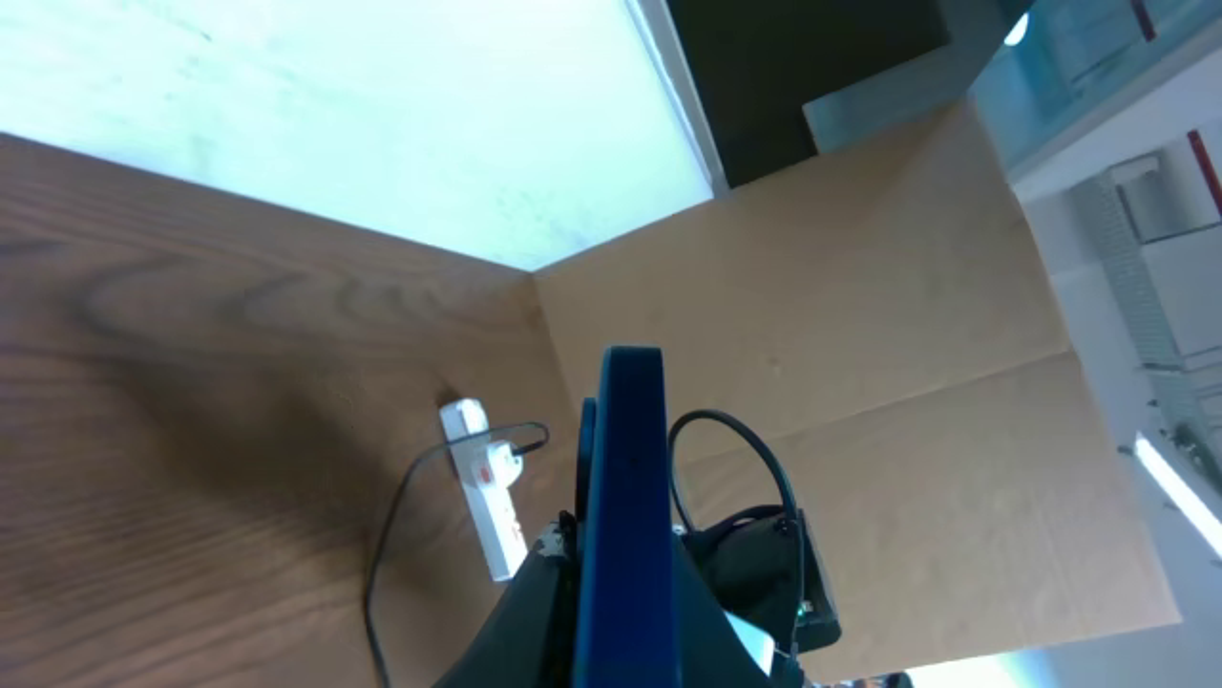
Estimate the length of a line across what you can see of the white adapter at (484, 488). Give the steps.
Real size ≈ 5.9 cm
Opposite edges: (466, 495), (515, 479)
Apparent size = √((515 - 466)² + (495 - 479)²) = 52 px
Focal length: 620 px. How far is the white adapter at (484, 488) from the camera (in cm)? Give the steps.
Distance from the camera = focal length · real size / apparent size = 620 · 5.9 / 52 = 70.3 cm
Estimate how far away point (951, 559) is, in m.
0.943
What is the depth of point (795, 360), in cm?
100.0
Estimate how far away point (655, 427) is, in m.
0.089
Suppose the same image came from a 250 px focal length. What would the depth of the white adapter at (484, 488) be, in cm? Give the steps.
Distance from the camera = focal length · real size / apparent size = 250 · 5.9 / 52 = 28.4 cm
